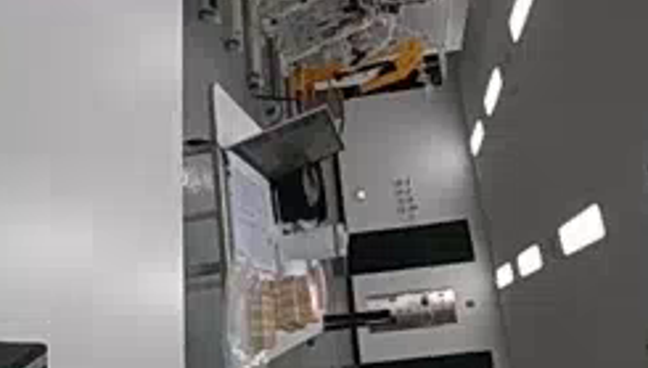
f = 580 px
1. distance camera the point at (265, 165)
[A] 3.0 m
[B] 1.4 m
B
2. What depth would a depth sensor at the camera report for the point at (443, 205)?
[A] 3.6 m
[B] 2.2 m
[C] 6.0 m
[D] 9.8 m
D
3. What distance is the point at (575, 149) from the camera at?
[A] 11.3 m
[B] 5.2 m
B
